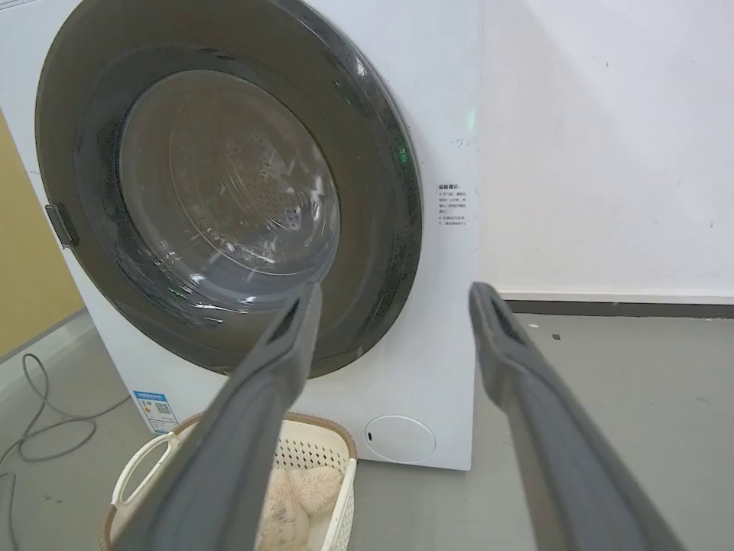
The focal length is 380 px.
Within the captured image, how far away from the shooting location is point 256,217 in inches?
21.40

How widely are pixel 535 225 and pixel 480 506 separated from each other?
2.105ft

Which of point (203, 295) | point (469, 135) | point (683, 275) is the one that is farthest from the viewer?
point (683, 275)

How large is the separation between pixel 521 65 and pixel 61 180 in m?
0.839

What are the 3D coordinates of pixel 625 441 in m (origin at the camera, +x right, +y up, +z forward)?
(0.472, -0.305, 0.647)

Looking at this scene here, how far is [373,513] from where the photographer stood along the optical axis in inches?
23.71

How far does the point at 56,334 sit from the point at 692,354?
1.714 m

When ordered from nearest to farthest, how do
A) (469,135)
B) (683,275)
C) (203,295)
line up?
(469,135) < (203,295) < (683,275)

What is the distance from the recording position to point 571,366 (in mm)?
836

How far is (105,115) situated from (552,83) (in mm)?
809

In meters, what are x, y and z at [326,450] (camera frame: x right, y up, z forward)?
(-0.063, -0.275, 0.591)

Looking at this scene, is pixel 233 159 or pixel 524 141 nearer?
pixel 233 159

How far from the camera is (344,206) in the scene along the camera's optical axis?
0.424 metres

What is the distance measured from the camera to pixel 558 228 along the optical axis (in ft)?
2.967

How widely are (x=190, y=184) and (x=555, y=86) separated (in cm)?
74.7

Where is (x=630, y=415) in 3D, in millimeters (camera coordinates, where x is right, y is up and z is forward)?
(518, -277, 698)

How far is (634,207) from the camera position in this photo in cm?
84.2

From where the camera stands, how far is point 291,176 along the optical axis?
0.491 m

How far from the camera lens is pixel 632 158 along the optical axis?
2.612 ft

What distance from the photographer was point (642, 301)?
93.1cm

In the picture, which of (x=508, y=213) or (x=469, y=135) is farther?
(x=508, y=213)

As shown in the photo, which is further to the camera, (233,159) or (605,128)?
(605,128)

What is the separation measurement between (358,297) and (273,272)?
171 millimetres
